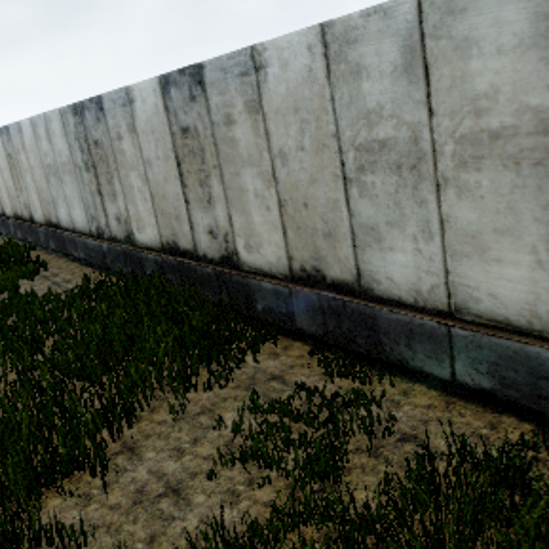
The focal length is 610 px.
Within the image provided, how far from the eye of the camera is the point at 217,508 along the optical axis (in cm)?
515

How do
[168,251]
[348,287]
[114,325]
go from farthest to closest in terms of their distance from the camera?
[168,251], [114,325], [348,287]

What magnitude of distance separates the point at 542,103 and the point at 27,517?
18.1 ft

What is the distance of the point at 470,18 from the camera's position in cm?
492

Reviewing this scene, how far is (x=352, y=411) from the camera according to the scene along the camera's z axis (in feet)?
19.6

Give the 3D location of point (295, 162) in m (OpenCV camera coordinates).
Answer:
(0.21, -1.31, 7.14)

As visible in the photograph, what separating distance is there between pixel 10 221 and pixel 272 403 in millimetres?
16523

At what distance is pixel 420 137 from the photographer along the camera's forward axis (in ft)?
18.5

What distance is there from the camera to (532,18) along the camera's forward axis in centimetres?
456

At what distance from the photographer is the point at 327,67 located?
627cm

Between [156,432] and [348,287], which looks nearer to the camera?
[156,432]

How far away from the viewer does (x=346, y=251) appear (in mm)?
6926

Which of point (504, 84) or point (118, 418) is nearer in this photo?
point (504, 84)

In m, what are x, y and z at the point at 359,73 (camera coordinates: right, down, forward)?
(0.80, -1.95, 5.96)

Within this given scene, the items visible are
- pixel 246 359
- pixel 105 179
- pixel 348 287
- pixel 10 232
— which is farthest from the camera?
pixel 10 232

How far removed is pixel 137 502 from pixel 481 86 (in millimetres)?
4570

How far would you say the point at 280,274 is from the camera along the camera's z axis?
810 centimetres

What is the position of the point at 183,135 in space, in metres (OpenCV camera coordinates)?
(-1.40, -2.09, 8.99)

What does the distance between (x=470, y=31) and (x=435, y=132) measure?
87 centimetres

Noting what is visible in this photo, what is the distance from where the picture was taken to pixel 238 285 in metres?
8.99

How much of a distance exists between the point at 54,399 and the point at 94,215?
6.63m

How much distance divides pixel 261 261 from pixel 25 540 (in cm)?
456
